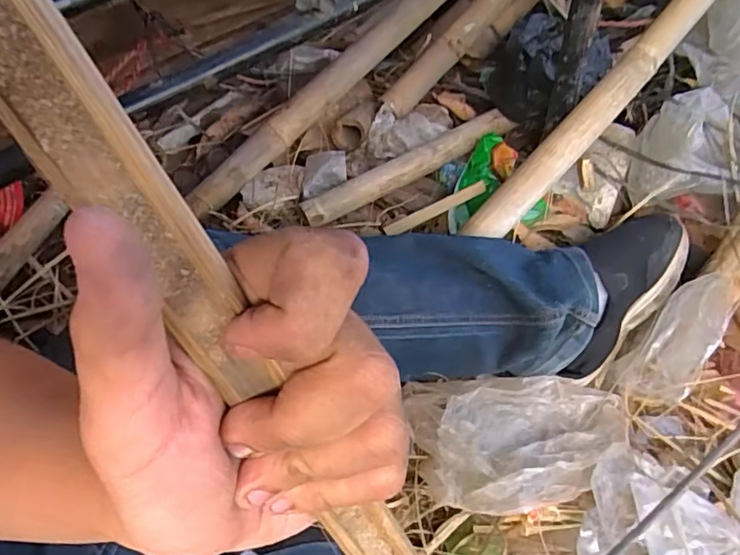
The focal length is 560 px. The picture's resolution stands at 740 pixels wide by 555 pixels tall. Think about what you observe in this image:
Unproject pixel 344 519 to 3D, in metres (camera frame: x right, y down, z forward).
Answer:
(-0.008, 0.077, 0.179)

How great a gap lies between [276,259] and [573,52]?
640 millimetres

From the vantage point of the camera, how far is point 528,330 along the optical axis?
1.857 feet

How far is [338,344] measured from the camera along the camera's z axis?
13.4 centimetres

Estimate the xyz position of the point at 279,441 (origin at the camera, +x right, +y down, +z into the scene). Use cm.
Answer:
(-2.2, 4.0, 13.8)

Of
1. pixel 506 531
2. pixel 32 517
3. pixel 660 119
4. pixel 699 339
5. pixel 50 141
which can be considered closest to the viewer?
pixel 50 141

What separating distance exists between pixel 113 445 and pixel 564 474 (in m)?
0.475

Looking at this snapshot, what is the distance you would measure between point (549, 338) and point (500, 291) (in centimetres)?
6.7

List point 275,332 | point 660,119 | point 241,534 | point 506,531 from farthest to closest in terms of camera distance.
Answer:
point 660,119
point 506,531
point 241,534
point 275,332

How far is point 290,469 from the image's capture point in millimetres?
149

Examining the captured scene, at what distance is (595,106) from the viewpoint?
0.680 m

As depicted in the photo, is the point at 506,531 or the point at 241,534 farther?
the point at 506,531

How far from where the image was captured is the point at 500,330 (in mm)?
574

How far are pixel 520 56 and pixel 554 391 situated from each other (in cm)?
51.4

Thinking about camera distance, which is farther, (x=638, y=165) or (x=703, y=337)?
(x=638, y=165)

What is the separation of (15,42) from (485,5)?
92.1 centimetres

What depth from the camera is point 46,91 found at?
9.9 cm

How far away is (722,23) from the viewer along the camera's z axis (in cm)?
88.1

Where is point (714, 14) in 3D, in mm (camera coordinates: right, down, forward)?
(542, -414, 888)

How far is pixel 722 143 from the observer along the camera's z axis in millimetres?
728

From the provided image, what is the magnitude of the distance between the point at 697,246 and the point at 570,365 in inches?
11.35

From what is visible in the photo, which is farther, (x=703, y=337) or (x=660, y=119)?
(x=660, y=119)

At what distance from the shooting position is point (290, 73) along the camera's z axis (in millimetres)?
891
